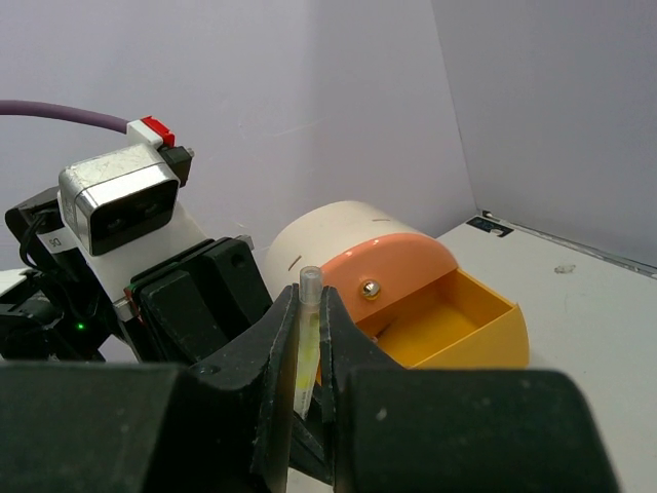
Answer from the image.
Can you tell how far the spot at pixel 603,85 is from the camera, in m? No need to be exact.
0.54 meters
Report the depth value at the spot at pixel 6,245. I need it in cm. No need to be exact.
62 centimeters
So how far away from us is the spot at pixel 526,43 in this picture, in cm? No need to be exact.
61 centimeters
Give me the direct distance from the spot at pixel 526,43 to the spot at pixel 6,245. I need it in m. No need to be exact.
0.86 meters
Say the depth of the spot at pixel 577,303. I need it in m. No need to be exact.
0.58 meters
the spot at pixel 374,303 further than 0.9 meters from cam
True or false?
false
